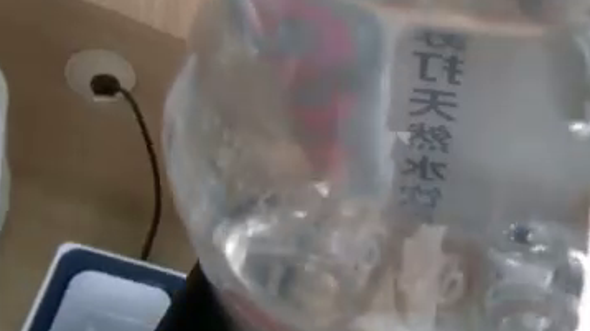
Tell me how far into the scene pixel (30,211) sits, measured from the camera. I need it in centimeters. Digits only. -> 43.3
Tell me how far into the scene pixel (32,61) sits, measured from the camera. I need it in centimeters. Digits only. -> 50.1
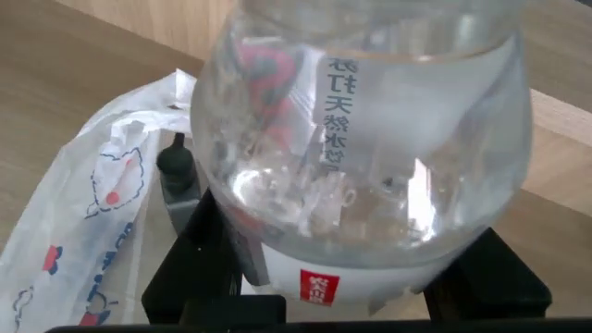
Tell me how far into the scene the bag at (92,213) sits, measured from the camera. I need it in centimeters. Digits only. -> 32.1
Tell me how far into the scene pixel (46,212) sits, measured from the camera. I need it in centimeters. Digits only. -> 29.6
